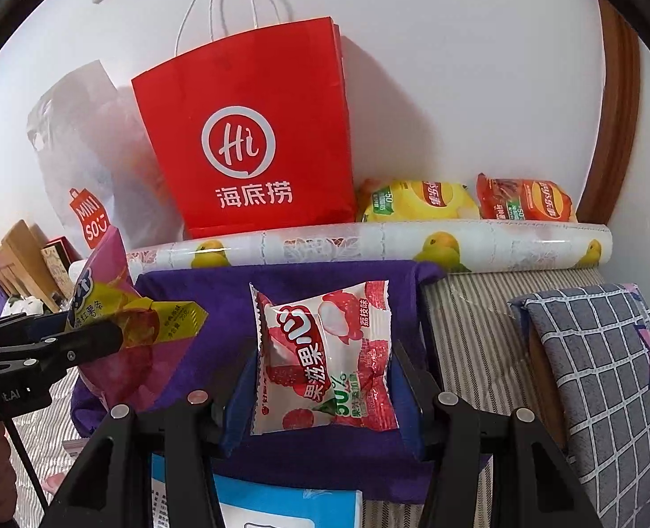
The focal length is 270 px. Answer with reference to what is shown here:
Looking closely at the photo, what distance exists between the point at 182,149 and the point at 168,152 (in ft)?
0.068

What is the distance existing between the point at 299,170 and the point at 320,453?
0.261 m

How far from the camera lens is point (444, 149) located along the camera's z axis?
351 mm

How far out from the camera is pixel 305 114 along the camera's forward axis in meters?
0.236

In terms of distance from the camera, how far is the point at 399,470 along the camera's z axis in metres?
0.132

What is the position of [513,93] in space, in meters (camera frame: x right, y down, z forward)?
(0.272, -0.251, 0.268)

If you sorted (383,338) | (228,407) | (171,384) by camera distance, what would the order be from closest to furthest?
(228,407)
(383,338)
(171,384)

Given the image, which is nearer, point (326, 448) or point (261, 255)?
point (326, 448)

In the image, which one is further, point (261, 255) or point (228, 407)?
point (261, 255)

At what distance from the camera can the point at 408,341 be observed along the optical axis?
22.0 cm

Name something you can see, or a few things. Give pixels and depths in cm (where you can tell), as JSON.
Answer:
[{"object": "checked cushion", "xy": [598, 372]}, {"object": "blue box", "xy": [286, 519]}, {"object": "rolled fruit-print sheet", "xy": [406, 243], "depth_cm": 26.4}]

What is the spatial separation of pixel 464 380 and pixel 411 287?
0.323 feet

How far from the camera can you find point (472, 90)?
0.927 feet

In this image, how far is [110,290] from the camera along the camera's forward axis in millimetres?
122

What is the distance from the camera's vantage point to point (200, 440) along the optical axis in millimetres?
56

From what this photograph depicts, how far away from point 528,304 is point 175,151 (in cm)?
40.5

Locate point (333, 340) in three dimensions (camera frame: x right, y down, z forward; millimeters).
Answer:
(3, 30, 106)

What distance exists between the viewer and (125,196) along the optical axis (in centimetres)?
28.5
